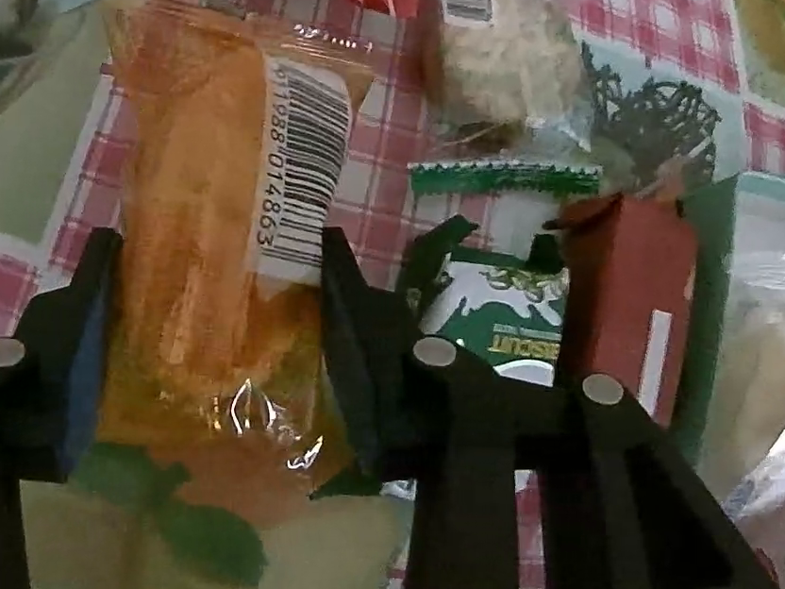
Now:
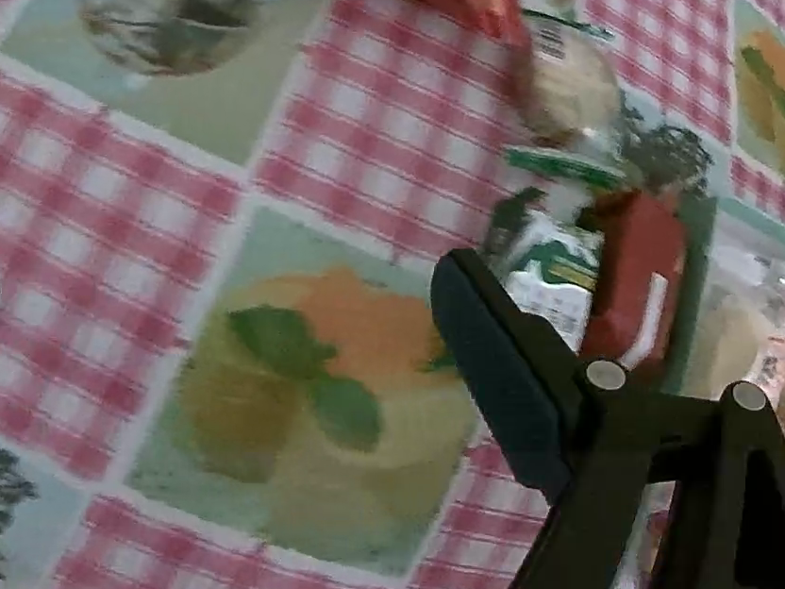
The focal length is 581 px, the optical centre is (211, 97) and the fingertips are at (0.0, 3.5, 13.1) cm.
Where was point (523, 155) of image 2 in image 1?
[440, 172]
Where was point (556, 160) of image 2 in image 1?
[492, 170]
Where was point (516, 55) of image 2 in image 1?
[420, 26]
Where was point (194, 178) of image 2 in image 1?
out of view
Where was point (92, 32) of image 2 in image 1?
out of view
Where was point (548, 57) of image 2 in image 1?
[465, 21]
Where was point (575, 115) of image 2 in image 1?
[511, 100]
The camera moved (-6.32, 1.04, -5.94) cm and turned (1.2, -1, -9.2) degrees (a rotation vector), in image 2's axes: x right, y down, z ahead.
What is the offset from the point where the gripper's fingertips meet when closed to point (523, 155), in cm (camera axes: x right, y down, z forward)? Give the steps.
Same point in image 1: (440, 172)
Lens distortion: too large to triangulate
Estimated depth ~ 20.3 cm
Right of the camera ~ 12.2 cm
Down from the camera ~ 2.3 cm
Offset = (right, down, depth) - fingertips = (12.2, 2.3, 20.3) - (0.0, 3.5, 13.1) = (12.2, -1.2, 7.2) cm
If I closed now, would that point be between the fingertips? no
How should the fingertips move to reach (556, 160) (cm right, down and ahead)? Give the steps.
Same point in image 1: (492, 170)
Lens distortion: significant, but it mostly cancels in the depth
With the camera's turn undone = (492, 170) rotated by (-1.2, 1, 9.2) degrees = (489, 228)
Disparity in y = 228 - 160 = 68 px
Pixels from centre = 228 - 97 = 131 px
Depth = (focal length * move down - pixels from centre * move ahead) / disparity = (581 * 1.04 - 131 * (-5.94)) / 68 = (604.24 - (-778.14)) / 68 = 1382.38 / 68 = 20.3 cm
Right of the camera ~ 13.9 cm
Down from the camera ~ 2.6 cm
Offset = (right, down, depth) - fingertips = (13.9, 2.6, 20.3) - (0.0, 3.5, 13.1) = (13.9, -0.9, 7.2) cm
If I closed now, would that point be between the fingertips? no
